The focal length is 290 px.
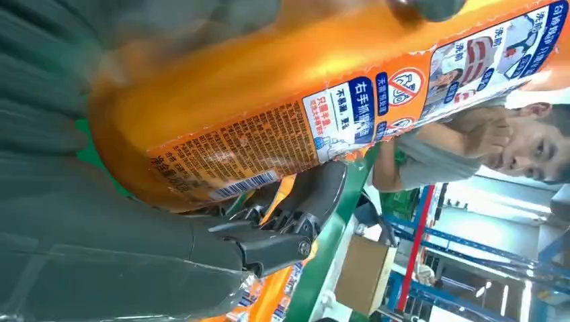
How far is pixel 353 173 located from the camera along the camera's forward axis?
2.744 feet

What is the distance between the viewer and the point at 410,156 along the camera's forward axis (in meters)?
1.01

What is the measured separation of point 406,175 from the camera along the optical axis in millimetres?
1038
